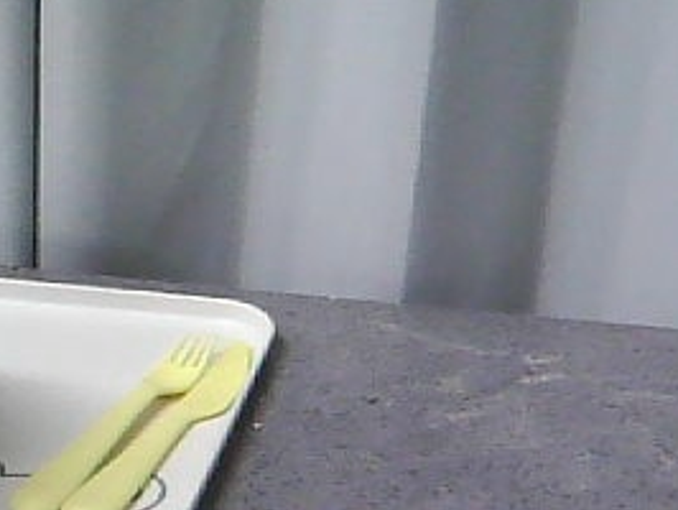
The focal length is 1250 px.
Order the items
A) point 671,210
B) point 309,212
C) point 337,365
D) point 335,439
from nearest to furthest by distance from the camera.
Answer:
point 335,439 < point 337,365 < point 671,210 < point 309,212

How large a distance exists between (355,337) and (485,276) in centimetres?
10.9

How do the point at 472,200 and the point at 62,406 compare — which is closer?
the point at 62,406

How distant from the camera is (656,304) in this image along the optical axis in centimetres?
72.7

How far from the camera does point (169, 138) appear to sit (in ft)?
2.465

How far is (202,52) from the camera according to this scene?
0.742 metres

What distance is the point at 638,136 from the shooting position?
0.701 meters

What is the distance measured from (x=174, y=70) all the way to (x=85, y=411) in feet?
0.751

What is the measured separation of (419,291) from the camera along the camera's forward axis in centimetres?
74.4

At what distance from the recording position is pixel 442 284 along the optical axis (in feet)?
2.446

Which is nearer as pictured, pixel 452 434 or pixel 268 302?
pixel 452 434

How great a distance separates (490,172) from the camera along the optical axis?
0.725 meters

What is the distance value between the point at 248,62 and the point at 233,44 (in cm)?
1.3

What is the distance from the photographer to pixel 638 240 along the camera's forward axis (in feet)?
2.364

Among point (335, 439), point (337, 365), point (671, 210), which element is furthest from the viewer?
point (671, 210)

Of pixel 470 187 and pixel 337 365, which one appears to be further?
pixel 470 187

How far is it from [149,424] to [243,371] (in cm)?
6.4

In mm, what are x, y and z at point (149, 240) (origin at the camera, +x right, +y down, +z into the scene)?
(-116, -8, 776)

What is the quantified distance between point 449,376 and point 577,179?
6.20 inches

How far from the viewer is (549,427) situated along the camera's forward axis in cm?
60.1

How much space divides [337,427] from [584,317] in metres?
0.220

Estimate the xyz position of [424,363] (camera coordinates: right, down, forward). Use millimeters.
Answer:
(45, 57, 657)

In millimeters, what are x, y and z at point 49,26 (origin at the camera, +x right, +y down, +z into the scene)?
(-157, -124, 701)
